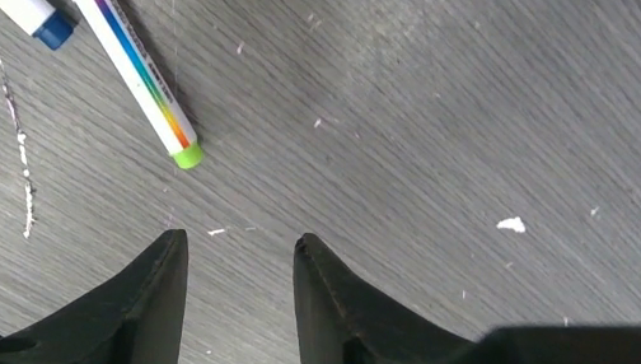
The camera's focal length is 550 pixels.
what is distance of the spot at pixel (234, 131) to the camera 17.6 cm.
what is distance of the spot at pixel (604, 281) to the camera 22.8 cm.
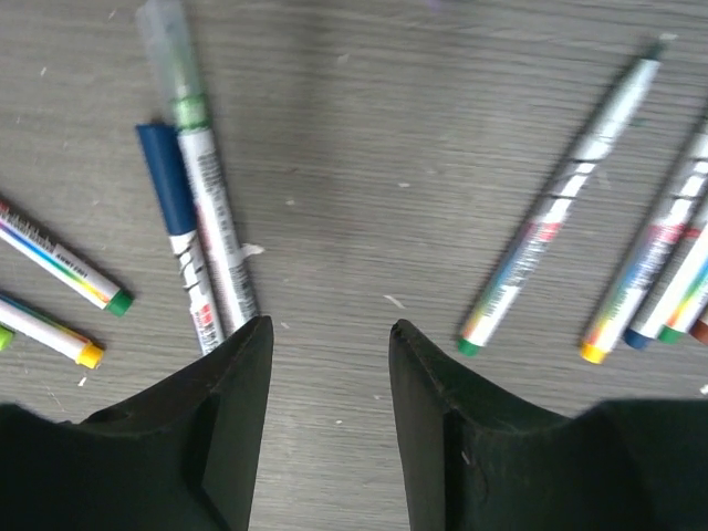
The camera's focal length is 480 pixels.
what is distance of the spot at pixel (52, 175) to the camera 18.1 cm.
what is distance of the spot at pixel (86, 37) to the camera 16.2 cm.
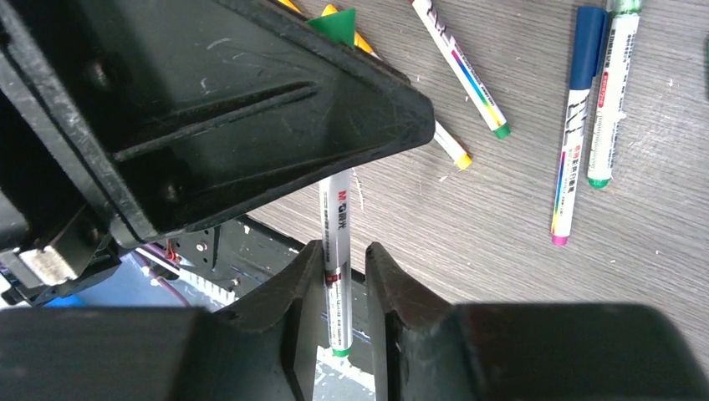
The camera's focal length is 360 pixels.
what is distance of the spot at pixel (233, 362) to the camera 4.8 cm.
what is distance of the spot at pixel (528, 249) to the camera 25.7 cm.
